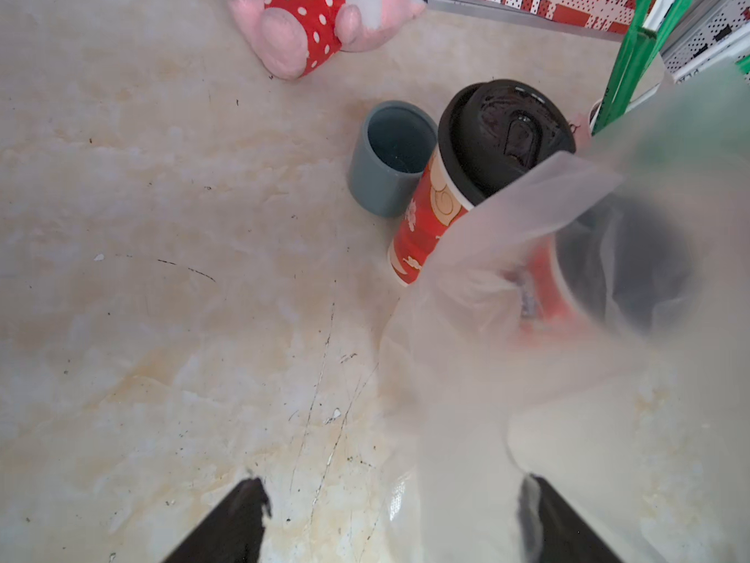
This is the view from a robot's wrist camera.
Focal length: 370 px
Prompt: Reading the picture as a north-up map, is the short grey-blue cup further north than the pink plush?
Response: no

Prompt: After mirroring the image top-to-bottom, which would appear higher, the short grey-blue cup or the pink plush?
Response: the short grey-blue cup

